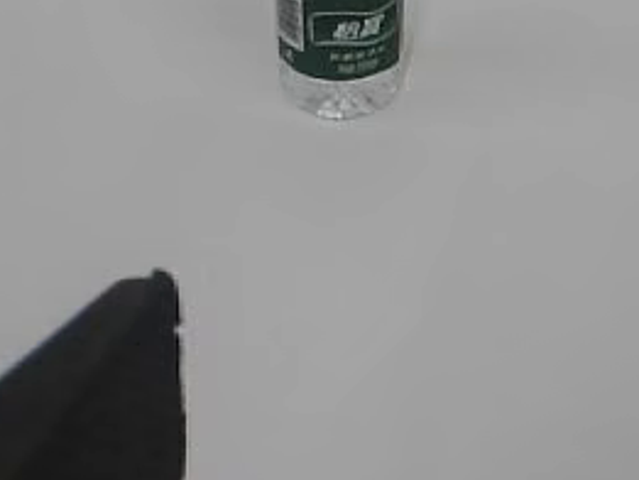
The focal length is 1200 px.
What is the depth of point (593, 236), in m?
0.532
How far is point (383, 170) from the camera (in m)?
0.553
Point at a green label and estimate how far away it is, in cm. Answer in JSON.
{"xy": [336, 30], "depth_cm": 54.0}
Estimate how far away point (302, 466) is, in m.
0.431
